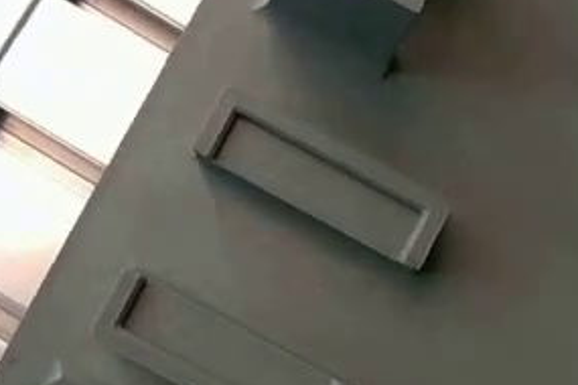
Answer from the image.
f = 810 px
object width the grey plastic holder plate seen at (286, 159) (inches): 0.7
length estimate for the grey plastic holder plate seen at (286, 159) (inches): 2.3
